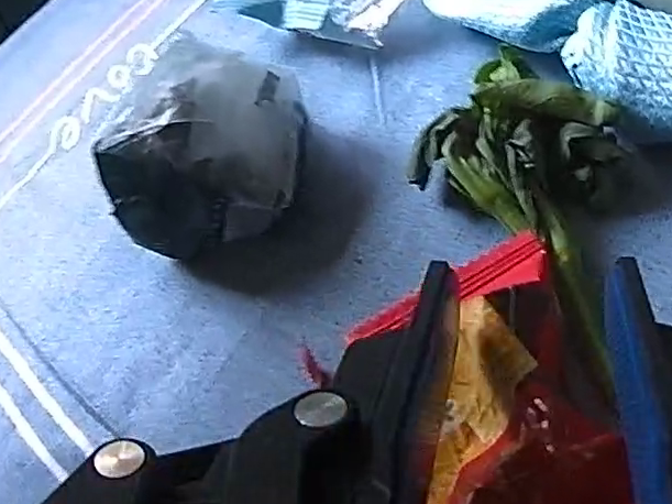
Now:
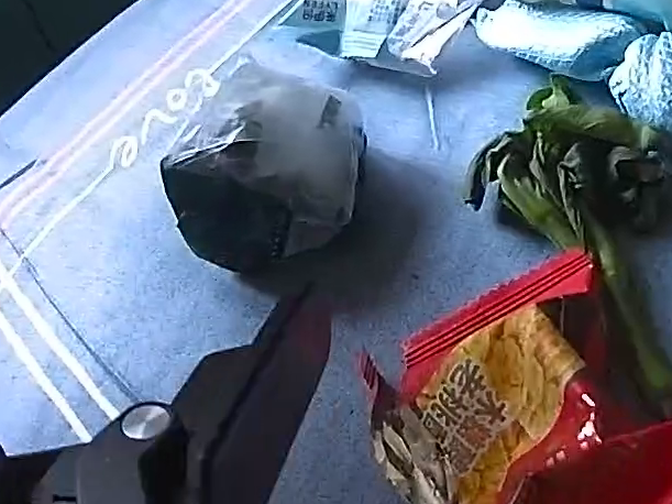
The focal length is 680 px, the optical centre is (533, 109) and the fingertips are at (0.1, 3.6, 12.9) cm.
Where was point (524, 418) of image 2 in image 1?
[473, 419]
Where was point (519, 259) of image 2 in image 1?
[467, 243]
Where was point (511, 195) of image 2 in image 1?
[458, 175]
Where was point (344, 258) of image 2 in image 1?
[285, 243]
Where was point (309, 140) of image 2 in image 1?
[246, 119]
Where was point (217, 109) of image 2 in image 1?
[150, 88]
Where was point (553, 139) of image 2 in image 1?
[502, 114]
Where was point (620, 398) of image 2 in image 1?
[576, 399]
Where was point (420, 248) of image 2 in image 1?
[364, 231]
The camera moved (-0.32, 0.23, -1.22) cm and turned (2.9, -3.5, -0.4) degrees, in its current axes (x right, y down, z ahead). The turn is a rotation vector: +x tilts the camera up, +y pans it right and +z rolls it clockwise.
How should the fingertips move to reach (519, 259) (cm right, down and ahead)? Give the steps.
In image 1: (467, 243)
Lens distortion: small
Without the rotation = (467, 243) rotated by (-2.9, 3.5, 0.4) degrees = (507, 278)
Disparity in y = 278 - 259 = 19 px
Pixels from centre = 278 - 109 = 169 px
Depth = (focal length * move down - pixels from centre * move ahead) / disparity = (680 * 0.23 - 169 * (-1.22)) / 19 = (156.4 - (-206.18)) / 19 = 362.58 / 19 = 19.1 cm
Right of the camera = (x - centre x) * depth / focal length = (519 - 533) * 19.1 / 680 = -0.4 cm
Down from the camera = (y - centre y) * depth / focal length = (259 - 109) * 19.1 / 680 = 4.2 cm
From the fingertips = (right, down, depth) - fingertips = (-0.4, 4.2, 19.1) - (0.1, 3.6, 12.9) = (-0.5, 0.6, 6.2) cm
If I closed now, would that point be between the fingertips? no
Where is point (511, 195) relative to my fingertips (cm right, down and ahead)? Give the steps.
In image 1: (458, 175)
Lens distortion: small
Without the rotation = (458, 175) rotated by (-2.9, 3.5, 0.4) degrees = (499, 209)
Disparity in y = 209 - 195 = 14 px
Pixels from centre = 209 - 109 = 100 px
Depth = (focal length * move down - pixels from centre * move ahead) / disparity = (680 * 0.23 - 100 * (-1.22)) / 14 = (156.4 - (-122)) / 14 = 278.4 / 14 = 19.9 cm
Right of the camera = (x - centre x) * depth / focal length = (511 - 533) * 19.9 / 680 = -0.6 cm
Down from the camera = (y - centre y) * depth / focal length = (195 - 109) * 19.9 / 680 = 2.5 cm
From the fingertips = (right, down, depth) - fingertips = (-0.6, 2.5, 19.9) - (0.1, 3.6, 12.9) = (-0.7, -1.1, 7.0) cm
If I closed now, would that point be between the fingertips? no
